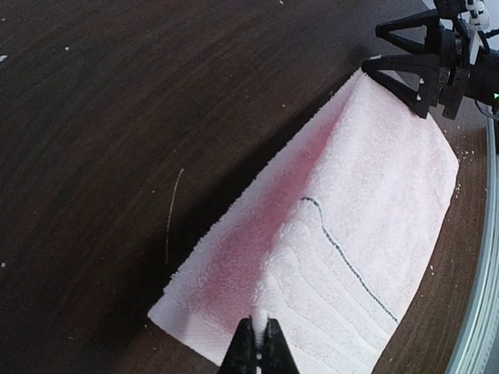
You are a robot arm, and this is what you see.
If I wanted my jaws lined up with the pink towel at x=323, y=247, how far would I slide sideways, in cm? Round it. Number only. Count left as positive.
-4
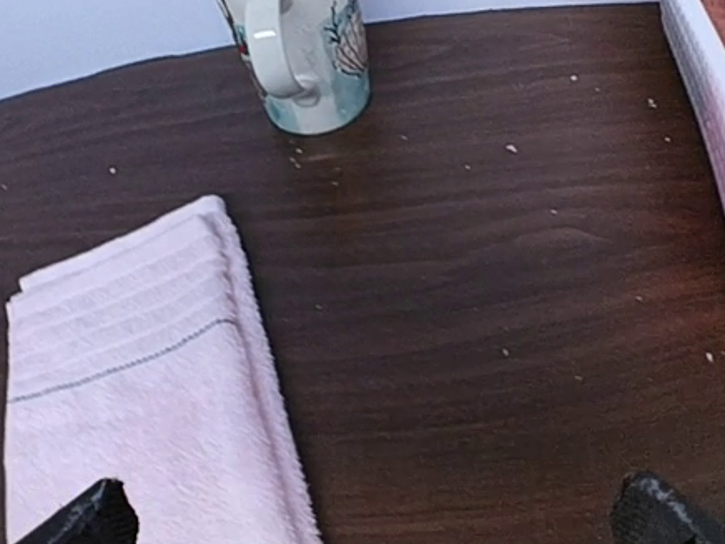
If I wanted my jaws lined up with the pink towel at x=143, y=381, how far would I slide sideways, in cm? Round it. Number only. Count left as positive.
11
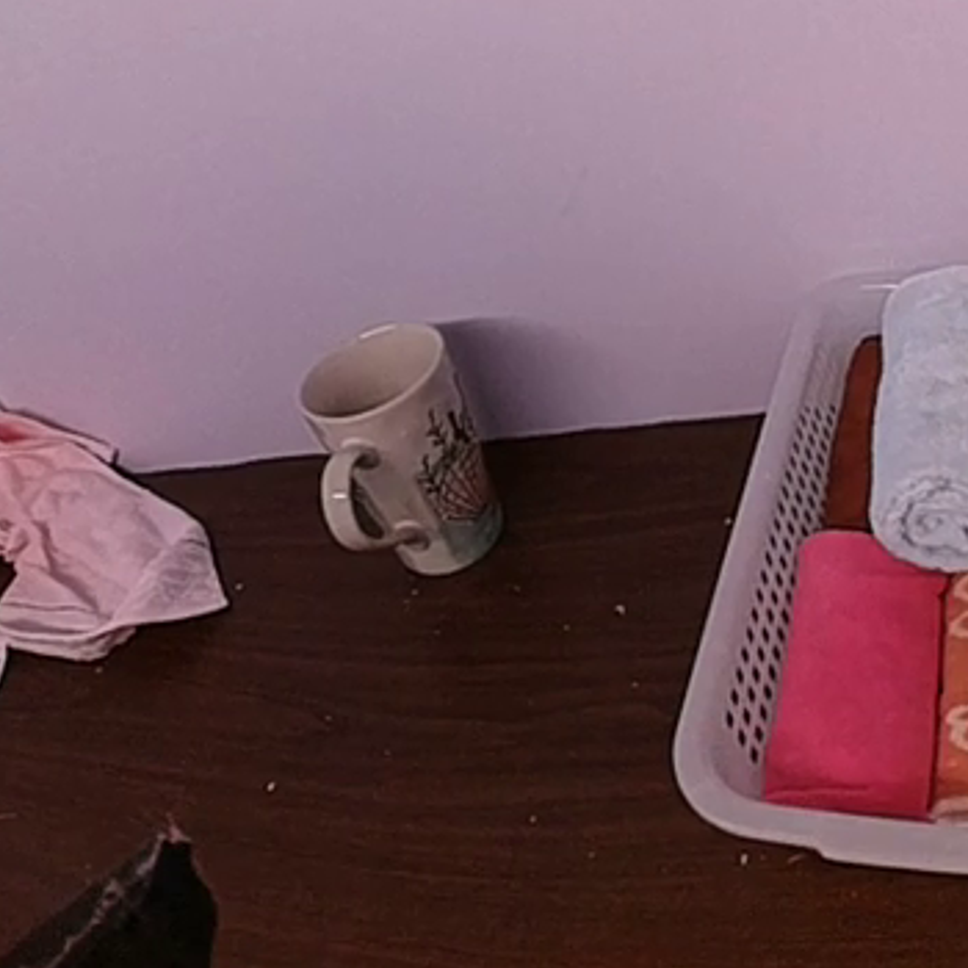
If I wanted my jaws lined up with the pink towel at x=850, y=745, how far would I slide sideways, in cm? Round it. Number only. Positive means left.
-10
